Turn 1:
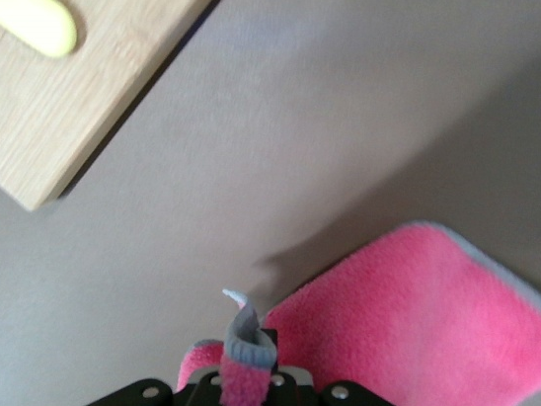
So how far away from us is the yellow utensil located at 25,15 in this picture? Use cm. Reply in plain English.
The yellow utensil located at 25,15 sits about 16.3 centimetres away.
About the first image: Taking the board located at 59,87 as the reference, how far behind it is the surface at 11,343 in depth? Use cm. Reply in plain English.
Just about 8.2 centimetres.
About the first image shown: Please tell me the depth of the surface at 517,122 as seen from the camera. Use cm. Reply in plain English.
Maybe 15.9 centimetres.
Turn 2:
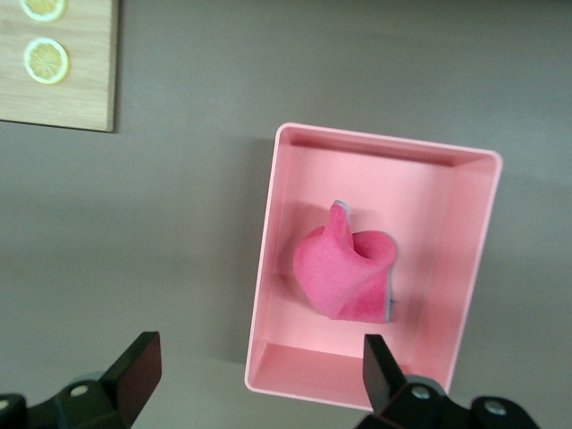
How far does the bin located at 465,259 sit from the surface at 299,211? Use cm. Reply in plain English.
They're about 21.8 centimetres apart.
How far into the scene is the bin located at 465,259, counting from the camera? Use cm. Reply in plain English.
Close to 41.0 centimetres.
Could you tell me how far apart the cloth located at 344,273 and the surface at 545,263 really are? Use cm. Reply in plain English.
Estimated: 29.1 centimetres.
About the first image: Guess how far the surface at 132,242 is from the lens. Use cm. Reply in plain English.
Approximately 21.5 centimetres.
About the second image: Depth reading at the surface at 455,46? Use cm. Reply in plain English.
Somewhere near 44.3 centimetres.
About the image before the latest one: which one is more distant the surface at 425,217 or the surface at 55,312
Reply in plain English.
The surface at 55,312 is farther.
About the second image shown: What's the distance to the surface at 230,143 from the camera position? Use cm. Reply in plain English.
Roughly 48.0 centimetres from the viewpoint.
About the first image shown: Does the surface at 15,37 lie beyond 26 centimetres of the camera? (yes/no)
no
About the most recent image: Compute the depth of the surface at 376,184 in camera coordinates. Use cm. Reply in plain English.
47.6 centimetres or so.
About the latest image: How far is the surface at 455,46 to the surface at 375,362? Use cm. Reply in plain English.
Roughly 45.6 centimetres.
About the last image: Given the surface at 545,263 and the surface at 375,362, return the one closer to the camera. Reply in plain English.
The surface at 375,362 sits closer.
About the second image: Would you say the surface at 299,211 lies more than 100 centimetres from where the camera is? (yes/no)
no
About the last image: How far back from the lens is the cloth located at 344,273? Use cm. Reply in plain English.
42.7 centimetres, roughly.
